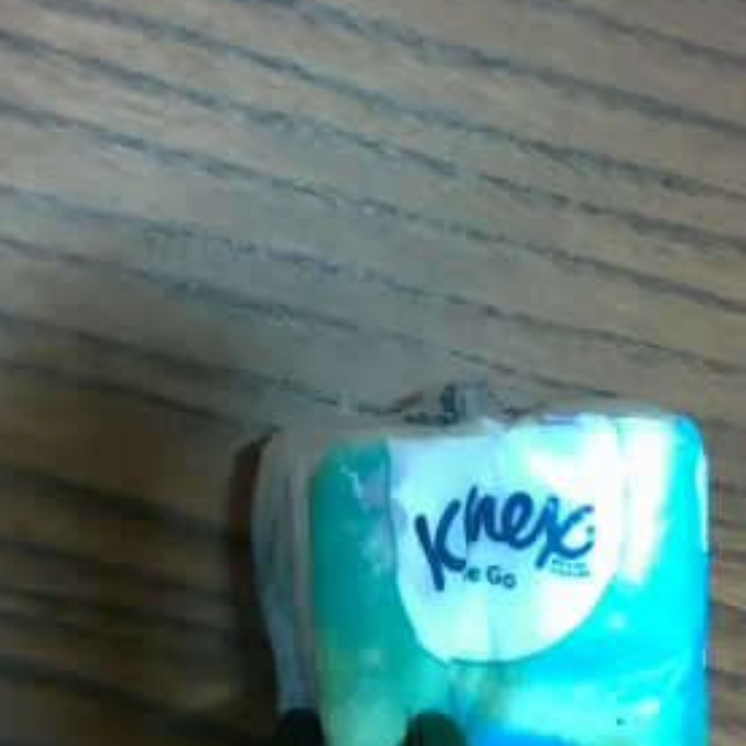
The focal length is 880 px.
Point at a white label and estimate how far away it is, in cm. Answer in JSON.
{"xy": [504, 496], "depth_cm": 8.4}
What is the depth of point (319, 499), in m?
0.084
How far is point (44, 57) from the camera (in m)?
0.100
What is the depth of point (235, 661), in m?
0.107
